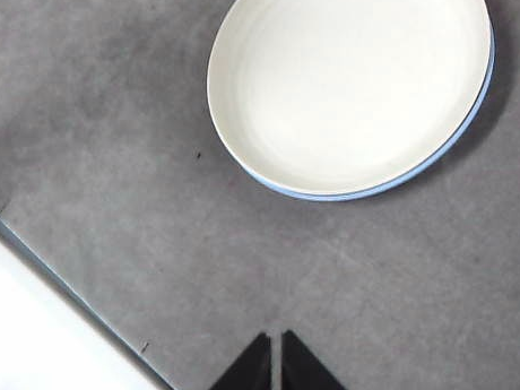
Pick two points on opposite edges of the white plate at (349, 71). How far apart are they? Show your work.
Actual size: about 20.5 cm
Opposite edges: (207, 79), (490, 79)
Apparent size = 490 - 207 = 283 px
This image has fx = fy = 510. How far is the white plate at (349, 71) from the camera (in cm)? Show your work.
Distance = focal length * actual size / apparent size = 510 * 20.5 / 283 = 36.9 cm
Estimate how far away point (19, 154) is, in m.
0.51
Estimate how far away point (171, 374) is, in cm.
36.8
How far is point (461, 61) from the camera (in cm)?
34.6
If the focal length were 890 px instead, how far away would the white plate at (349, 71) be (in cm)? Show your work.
Distance = focal length * actual size / apparent size = 890 * 20.5 / 283 = 64.5 cm
